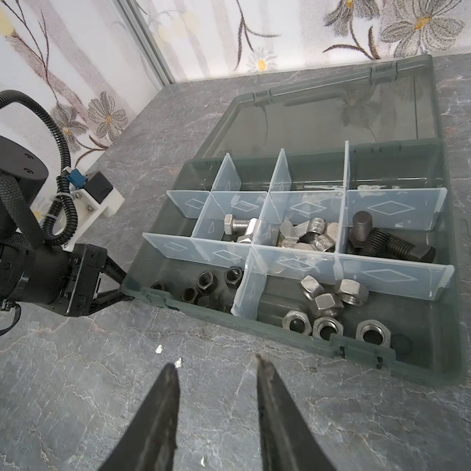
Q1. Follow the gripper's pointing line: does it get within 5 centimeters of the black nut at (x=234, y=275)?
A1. nope

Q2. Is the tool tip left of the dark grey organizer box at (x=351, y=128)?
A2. yep

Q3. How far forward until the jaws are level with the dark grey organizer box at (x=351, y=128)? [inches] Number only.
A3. 12.3

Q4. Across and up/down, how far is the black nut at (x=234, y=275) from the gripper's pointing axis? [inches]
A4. 0.9 right / 3.7 down

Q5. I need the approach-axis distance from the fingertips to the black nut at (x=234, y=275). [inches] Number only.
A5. 7.2

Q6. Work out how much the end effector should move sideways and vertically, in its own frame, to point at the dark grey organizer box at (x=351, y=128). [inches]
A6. 7.4 right / 1.4 up

